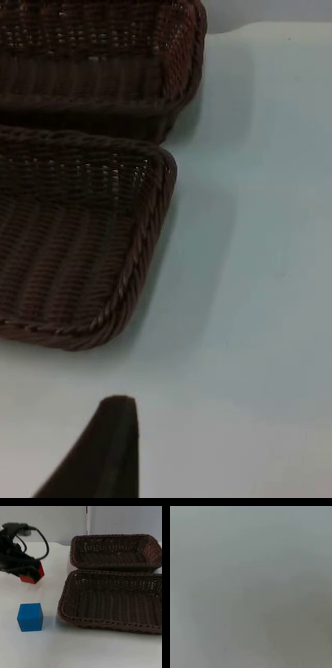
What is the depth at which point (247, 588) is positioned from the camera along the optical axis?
18.4 cm

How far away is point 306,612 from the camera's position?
0.185 metres

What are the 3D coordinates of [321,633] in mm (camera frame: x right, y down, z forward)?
(28, 19, 185)

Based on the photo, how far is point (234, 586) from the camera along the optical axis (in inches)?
7.25

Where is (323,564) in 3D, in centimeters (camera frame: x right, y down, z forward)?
(2.9, -0.9, 18.8)

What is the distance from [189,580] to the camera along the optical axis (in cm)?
18.3

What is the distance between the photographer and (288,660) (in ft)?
0.599

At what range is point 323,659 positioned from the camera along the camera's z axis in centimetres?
18.4

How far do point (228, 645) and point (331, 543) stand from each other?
0.058m

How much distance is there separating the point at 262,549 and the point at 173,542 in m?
0.034

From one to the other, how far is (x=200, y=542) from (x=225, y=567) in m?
0.013

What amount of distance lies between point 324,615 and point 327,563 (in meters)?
0.021

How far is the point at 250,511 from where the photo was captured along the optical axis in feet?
0.615

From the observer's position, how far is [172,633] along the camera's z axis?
18.0 centimetres

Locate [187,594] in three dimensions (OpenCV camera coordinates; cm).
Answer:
(-2.4, 0.3, 18.2)

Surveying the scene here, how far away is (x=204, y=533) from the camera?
18.5 cm

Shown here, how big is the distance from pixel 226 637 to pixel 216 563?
29mm
